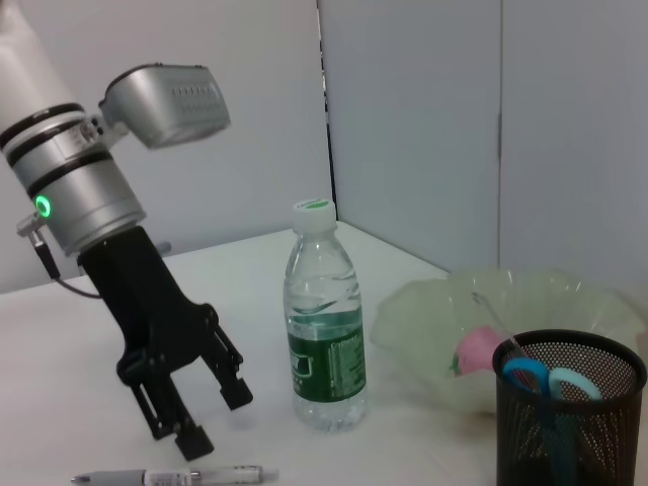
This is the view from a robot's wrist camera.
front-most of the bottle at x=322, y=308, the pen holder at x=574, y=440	the pen holder
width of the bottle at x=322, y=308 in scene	6 centimetres
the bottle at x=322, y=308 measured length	18 centimetres
